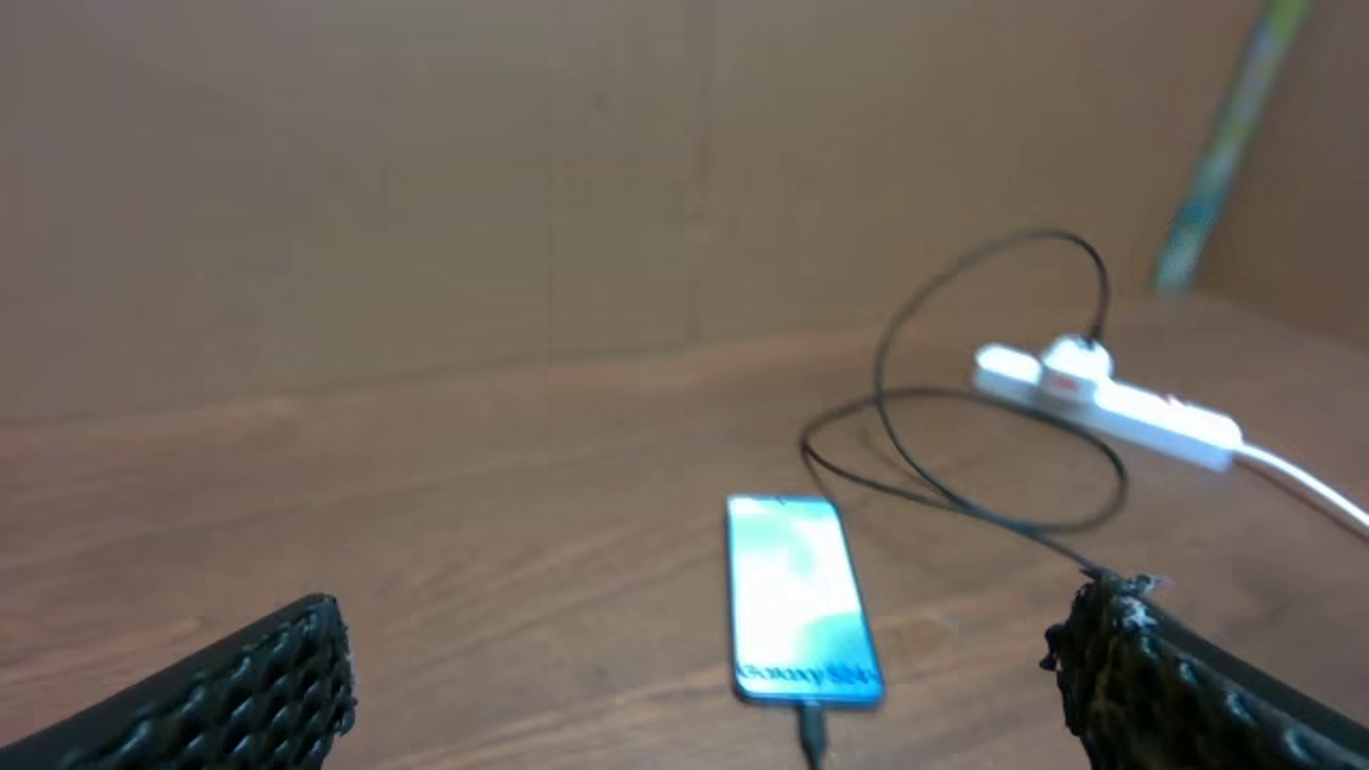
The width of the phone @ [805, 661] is 3.0 inches.
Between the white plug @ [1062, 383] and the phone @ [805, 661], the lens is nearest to the phone.
